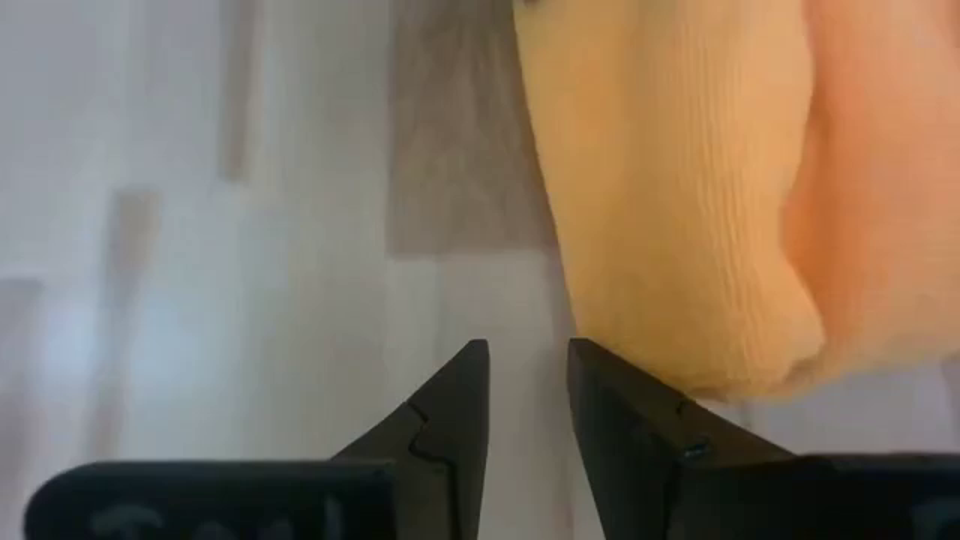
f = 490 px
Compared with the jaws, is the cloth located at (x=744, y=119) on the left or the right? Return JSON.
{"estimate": "right"}
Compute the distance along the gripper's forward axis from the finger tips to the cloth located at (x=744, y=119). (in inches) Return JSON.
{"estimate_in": 0.3}
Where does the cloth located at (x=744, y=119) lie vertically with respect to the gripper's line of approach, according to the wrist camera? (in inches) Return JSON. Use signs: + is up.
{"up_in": 2.0}
